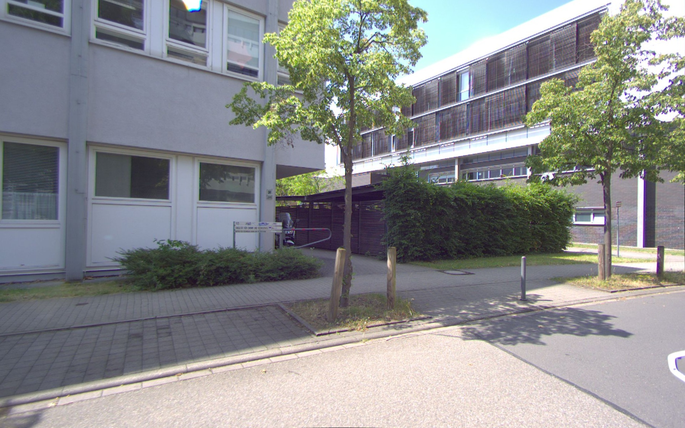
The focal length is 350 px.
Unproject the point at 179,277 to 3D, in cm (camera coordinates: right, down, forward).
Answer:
(-336, 119, 711)

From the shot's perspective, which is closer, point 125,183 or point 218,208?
point 125,183

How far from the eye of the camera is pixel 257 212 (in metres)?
10.7

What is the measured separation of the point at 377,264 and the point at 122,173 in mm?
7191

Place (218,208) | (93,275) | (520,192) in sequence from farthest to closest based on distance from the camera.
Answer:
(520,192)
(218,208)
(93,275)

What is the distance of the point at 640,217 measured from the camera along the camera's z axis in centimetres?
2316

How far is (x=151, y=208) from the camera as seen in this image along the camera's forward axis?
909 centimetres

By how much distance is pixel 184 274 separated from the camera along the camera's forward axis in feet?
23.4

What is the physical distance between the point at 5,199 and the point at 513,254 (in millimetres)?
15912

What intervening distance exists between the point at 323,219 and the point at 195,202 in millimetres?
8081

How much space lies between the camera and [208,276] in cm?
733

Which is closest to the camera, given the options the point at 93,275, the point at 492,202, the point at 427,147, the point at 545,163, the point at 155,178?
the point at 93,275

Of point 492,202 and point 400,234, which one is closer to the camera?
point 400,234

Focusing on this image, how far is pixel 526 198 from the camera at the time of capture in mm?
15062

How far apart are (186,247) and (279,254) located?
2.08m

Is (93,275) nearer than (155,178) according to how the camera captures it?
Yes

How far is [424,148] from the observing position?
37.3m

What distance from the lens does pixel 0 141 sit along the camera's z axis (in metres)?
7.54

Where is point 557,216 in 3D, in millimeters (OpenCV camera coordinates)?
(10275, -2, 17033)

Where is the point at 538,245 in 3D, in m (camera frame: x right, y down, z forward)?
(9.12, 1.30, 16.57)

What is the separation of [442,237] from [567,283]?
4848mm

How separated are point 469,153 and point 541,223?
1828 centimetres

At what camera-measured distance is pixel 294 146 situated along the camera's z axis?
11185 millimetres
